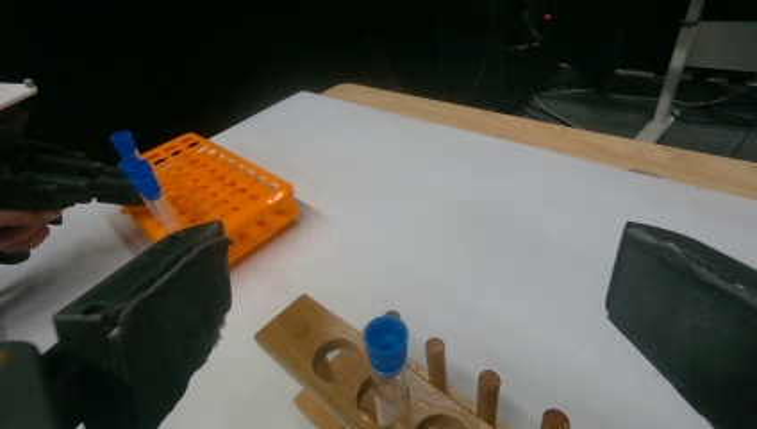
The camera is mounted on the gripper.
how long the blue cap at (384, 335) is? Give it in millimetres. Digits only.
21
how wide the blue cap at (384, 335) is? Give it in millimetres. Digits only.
14
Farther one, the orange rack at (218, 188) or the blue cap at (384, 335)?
orange rack
